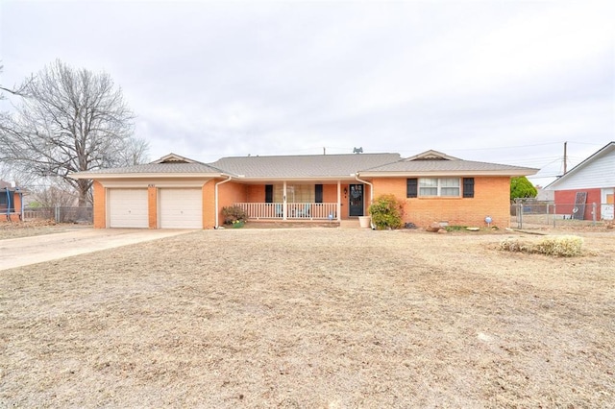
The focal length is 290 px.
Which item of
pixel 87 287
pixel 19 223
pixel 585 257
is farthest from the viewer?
pixel 19 223

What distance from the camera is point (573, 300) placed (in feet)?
12.4

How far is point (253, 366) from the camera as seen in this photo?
2.29m

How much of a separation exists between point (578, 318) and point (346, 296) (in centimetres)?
262

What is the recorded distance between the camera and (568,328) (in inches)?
116

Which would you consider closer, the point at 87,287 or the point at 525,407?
the point at 525,407

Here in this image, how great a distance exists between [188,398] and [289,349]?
0.90 meters

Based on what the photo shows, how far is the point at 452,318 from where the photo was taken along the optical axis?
3236 millimetres

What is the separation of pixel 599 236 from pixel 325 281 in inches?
443

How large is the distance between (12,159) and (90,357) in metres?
23.7

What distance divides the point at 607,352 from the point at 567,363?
0.53m

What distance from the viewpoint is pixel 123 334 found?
2854 millimetres

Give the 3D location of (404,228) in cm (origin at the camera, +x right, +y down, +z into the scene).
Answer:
(426, 108, 1272)

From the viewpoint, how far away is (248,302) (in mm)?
3764

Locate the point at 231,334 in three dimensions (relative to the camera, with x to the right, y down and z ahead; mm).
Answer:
(-754, 1285, 2846)

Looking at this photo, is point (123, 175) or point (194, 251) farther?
point (123, 175)

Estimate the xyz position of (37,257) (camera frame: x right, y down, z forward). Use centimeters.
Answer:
(-640, 127, 684)

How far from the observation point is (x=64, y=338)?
9.12ft

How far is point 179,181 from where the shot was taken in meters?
13.5

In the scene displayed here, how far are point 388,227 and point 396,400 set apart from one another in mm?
11081

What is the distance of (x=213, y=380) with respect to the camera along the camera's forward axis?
82.9 inches

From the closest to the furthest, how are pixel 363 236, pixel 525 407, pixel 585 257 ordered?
1. pixel 525 407
2. pixel 585 257
3. pixel 363 236

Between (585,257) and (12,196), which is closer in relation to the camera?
(585,257)
